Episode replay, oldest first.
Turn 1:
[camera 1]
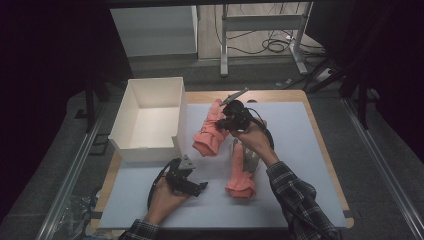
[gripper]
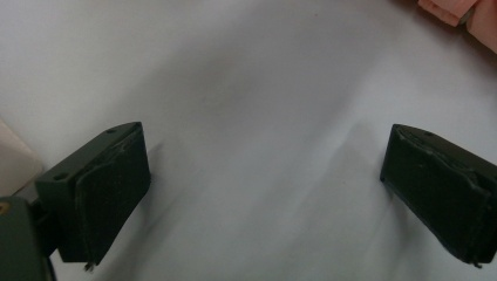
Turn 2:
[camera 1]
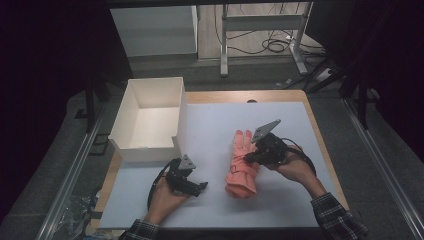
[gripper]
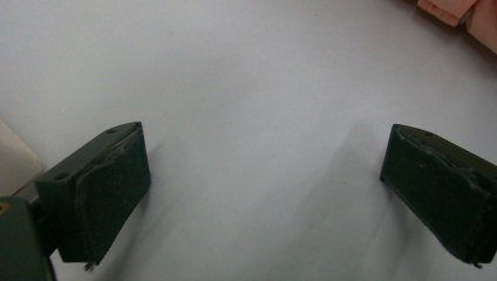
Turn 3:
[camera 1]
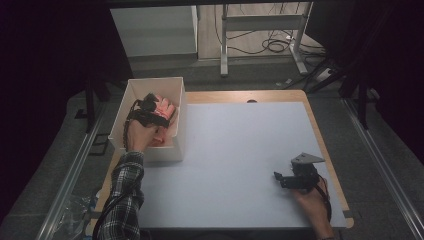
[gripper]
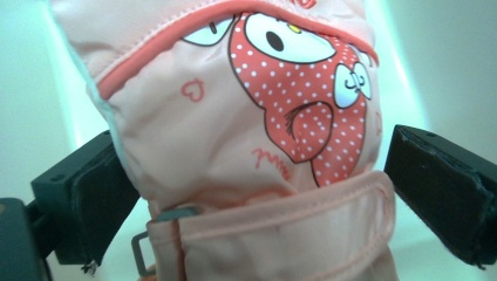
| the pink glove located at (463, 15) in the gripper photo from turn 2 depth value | 12.5 centimeters |
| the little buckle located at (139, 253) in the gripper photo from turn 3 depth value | 14.1 centimeters |
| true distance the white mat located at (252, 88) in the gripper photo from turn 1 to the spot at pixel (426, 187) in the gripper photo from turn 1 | 7.5 centimeters |
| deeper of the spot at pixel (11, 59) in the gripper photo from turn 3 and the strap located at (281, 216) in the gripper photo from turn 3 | the spot at pixel (11, 59) in the gripper photo from turn 3 |
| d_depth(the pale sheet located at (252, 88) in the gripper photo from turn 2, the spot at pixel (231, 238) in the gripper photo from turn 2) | 2.6 centimeters |
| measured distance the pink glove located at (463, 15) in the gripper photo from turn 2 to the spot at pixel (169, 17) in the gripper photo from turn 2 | 14.7 centimeters |
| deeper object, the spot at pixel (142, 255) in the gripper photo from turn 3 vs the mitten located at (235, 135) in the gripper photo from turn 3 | the spot at pixel (142, 255) in the gripper photo from turn 3 |
